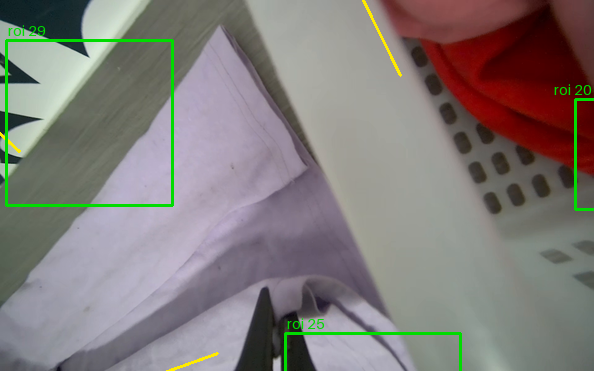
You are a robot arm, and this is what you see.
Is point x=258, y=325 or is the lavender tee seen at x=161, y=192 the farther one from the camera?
lavender tee seen at x=161, y=192

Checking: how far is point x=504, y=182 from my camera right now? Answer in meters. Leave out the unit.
0.101

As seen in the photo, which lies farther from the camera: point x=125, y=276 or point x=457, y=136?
point x=125, y=276

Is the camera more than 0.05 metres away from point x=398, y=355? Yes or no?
Yes.

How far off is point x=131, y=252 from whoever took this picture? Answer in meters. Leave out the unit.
0.206

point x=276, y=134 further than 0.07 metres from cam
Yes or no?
Yes.

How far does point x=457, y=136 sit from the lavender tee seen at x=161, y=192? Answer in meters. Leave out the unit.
0.216

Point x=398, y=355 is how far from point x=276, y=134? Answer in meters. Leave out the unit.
0.152

